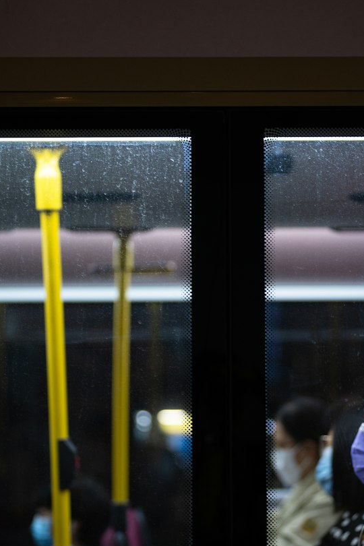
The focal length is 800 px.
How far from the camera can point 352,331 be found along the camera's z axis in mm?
1781

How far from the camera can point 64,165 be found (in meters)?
1.83

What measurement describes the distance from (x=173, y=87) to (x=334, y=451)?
91 centimetres

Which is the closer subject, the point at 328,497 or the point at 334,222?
the point at 334,222

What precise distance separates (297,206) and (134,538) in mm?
1156

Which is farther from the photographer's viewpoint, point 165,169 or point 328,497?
point 328,497

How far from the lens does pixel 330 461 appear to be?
6.73 ft

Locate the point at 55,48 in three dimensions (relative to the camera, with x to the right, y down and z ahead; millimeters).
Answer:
(-270, -480, 1771)

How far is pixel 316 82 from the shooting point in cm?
174

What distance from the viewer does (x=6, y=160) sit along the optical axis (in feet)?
6.03

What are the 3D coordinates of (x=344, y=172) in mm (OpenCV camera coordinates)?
(363, -223, 1800)

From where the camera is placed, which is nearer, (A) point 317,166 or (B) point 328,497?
(A) point 317,166

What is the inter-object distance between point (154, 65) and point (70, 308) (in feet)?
1.88

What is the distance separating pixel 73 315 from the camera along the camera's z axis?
1.85 metres

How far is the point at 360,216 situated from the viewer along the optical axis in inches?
71.8

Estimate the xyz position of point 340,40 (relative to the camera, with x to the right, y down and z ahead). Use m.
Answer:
(0.34, -0.50, 1.75)

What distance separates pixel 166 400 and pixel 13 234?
0.52 metres

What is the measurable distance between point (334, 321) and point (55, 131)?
2.45 ft

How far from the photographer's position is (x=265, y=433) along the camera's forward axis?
1700 mm

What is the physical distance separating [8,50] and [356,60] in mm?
747

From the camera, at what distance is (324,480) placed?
267cm
